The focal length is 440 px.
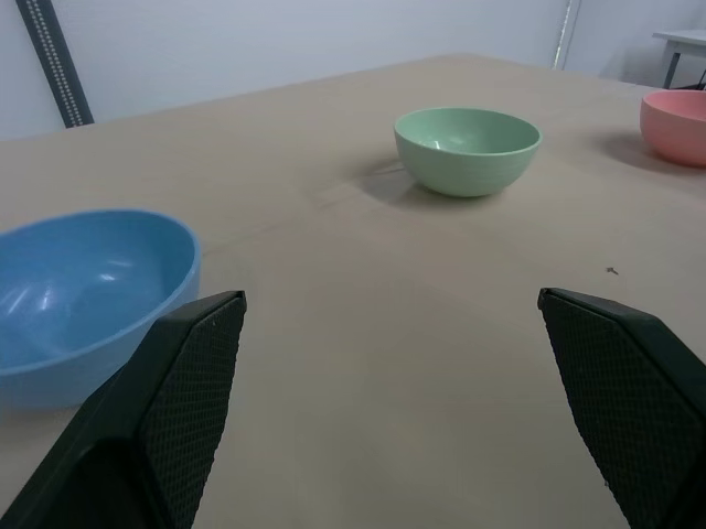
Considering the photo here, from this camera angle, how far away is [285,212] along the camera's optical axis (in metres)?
0.390

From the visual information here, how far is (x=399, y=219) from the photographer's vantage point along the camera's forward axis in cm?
37.4

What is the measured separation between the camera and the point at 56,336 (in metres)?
0.251

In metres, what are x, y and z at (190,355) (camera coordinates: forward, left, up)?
(0.071, 0.027, -0.015)

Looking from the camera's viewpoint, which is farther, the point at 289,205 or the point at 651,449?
the point at 289,205

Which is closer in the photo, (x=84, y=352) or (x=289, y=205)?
(x=84, y=352)

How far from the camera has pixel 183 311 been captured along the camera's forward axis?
0.083 m

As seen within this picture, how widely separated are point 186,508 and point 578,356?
7.7 centimetres

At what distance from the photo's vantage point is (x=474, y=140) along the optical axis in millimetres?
434

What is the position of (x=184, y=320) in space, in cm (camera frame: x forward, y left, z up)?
(7.5, 2.9, -0.9)

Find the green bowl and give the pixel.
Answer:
[467,150]

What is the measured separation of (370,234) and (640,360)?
0.294 metres

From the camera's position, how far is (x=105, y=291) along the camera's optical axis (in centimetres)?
27.7

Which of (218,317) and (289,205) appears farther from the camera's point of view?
(289,205)

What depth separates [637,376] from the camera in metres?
0.069

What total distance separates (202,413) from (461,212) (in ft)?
1.105

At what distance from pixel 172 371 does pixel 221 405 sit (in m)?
0.024

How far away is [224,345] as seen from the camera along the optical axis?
8.9 cm
